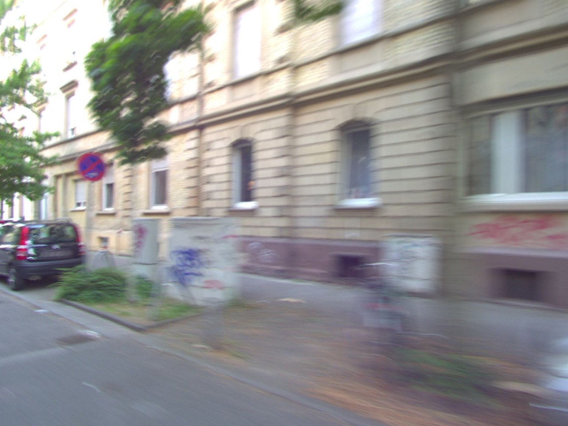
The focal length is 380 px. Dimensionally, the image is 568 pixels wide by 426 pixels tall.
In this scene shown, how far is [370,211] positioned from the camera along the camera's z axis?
8067mm

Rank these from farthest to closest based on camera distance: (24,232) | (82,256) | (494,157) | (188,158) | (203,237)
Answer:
1. (188,158)
2. (82,256)
3. (24,232)
4. (494,157)
5. (203,237)

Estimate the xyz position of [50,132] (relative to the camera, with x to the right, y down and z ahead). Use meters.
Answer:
(-11.15, -3.76, 17.73)

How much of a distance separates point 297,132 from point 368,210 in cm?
264

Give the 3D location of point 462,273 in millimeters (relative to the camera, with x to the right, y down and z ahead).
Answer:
(3134, 1034, 6836)

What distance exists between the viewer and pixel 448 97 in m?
3.58

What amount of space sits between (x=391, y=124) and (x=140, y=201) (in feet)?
30.6

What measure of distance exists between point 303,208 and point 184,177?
4.57 m

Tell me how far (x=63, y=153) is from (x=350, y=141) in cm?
1546

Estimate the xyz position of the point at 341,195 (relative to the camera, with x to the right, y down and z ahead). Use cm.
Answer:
(131, -40, 880)

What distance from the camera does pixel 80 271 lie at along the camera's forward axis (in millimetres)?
7316

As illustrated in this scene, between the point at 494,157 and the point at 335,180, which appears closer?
the point at 494,157

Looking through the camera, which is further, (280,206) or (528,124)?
(280,206)

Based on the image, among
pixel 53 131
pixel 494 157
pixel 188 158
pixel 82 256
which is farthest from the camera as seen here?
pixel 53 131

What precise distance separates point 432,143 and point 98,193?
1369 cm

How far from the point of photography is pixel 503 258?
21.3 ft

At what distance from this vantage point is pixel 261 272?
372 inches

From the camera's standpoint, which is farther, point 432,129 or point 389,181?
point 389,181

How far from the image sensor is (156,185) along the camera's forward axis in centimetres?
1333

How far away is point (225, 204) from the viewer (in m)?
10.7

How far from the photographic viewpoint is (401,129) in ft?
25.1

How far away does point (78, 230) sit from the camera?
29.6 feet

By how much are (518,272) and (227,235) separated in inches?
193
